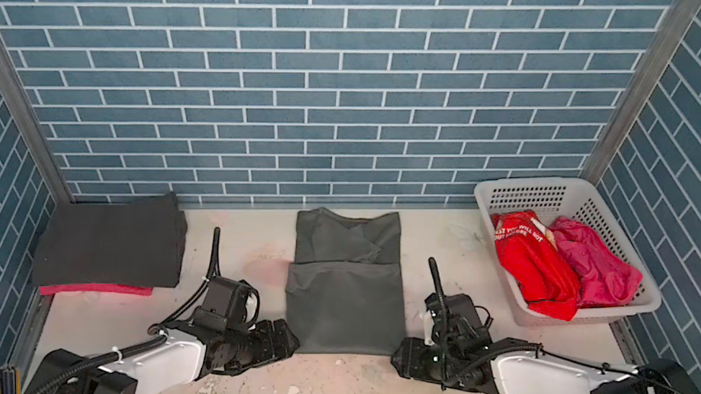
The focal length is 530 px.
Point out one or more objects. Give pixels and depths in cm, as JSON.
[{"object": "white plastic laundry basket", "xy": [493, 198], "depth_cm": 116.4}, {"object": "folded dark grey t shirt", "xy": [145, 233], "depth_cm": 112.8}]
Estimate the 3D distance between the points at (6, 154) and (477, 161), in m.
0.98
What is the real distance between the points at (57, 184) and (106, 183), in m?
0.10
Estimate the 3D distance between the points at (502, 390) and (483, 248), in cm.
55.7
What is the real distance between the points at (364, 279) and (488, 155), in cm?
39.5
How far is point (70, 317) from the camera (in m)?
1.06
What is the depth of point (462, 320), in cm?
75.3
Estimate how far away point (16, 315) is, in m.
1.05
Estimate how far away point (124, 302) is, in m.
1.06
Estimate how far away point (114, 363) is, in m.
0.53
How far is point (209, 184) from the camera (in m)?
1.22
